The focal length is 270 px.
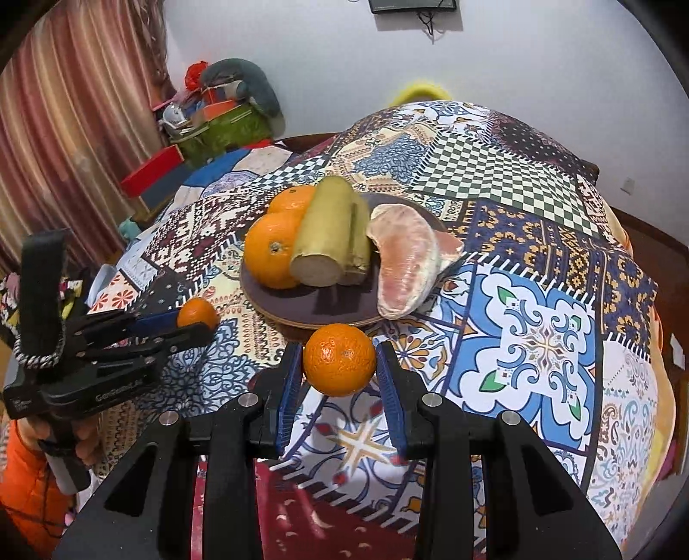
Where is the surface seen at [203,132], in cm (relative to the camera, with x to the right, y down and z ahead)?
(-76.8, -89.1, 121.4)

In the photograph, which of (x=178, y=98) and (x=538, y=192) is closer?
(x=538, y=192)

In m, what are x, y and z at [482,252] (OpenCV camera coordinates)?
(0.125, -0.029, 0.204)

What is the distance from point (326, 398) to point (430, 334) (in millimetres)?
84

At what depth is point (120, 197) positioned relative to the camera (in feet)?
4.095

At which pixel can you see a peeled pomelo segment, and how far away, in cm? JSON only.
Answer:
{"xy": [407, 263], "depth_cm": 17.3}

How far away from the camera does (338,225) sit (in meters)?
0.177

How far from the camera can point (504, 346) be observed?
0.504 feet

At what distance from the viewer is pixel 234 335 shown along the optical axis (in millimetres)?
211

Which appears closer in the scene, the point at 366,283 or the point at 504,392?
the point at 504,392

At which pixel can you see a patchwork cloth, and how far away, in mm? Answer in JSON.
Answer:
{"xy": [538, 336], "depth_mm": 149}

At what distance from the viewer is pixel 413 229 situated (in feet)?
0.606

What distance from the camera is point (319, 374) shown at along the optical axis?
0.362 feet

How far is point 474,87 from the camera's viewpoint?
87.6cm

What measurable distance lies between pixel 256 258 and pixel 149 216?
1.006 metres

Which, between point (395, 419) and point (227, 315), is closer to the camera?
point (395, 419)

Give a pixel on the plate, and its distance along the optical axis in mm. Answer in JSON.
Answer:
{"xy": [302, 308], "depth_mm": 207}

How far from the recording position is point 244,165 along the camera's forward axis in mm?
899

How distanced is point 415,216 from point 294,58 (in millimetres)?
1567

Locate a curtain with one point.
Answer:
[78,129]

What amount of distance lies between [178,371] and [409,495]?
0.197 m
